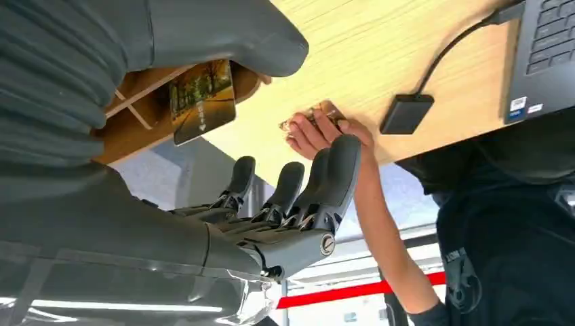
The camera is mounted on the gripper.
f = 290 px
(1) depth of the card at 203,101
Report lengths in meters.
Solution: 0.191
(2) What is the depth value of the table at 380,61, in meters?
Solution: 0.329
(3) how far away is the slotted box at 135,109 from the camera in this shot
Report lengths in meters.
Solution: 0.205
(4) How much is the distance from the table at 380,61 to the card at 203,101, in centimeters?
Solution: 22.4
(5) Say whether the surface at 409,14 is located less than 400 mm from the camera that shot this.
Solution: yes
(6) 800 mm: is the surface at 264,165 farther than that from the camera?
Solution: no
